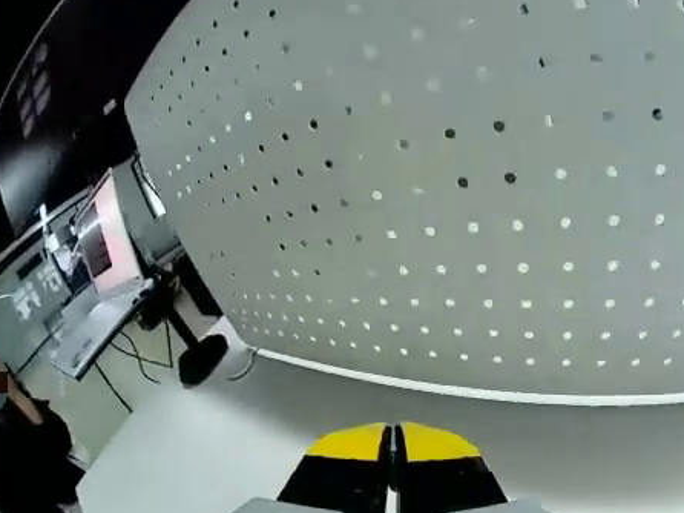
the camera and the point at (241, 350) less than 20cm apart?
No

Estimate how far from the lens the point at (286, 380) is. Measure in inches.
About 14.0in

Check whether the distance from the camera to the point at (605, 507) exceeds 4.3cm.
Yes

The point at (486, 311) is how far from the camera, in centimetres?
About 18.7cm

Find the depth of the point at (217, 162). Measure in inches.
About 9.9in

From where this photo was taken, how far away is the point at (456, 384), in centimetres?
About 24.3cm

